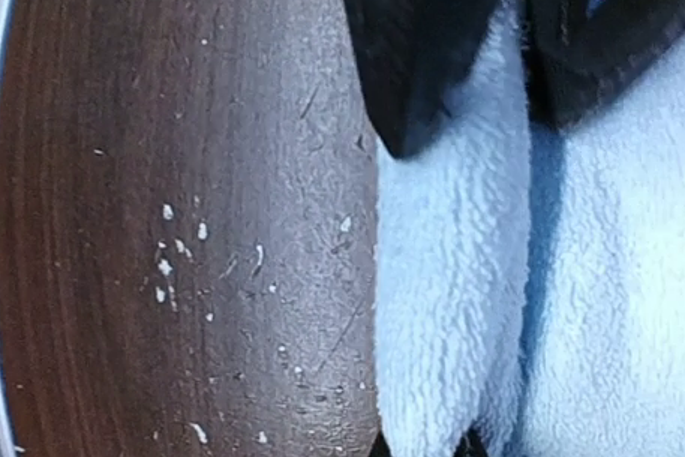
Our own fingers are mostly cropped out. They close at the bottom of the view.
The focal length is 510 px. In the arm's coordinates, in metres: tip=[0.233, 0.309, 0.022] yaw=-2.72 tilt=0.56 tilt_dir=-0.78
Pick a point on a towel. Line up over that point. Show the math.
Towel: at (645, 292)
Where the gripper would land: (429, 450)
Error right in the image ≈ 0.041 m
Error up in the image ≈ 0.032 m
Image right, in the arm's axes = (cos(yaw), sin(yaw)) = (cos(-2.72), sin(-2.72)) = (-0.912, -0.409)
Image up, in the arm's axes = (-sin(yaw), cos(yaw)) = (0.409, -0.912)
Move = error right × image right + error up × image up = 0.041 × (-0.912, -0.409) + 0.032 × (0.409, -0.912) = (-0.024, -0.046) m
New position = tip + move = (0.233, 0.309) + (-0.024, -0.046) = (0.209, 0.263) m
Length of the move = √((-0.024)² + (-0.046)²) = 0.052 m
Lined up before moving (within 0.02 m)? 0.052 ≥ 0.02, so no
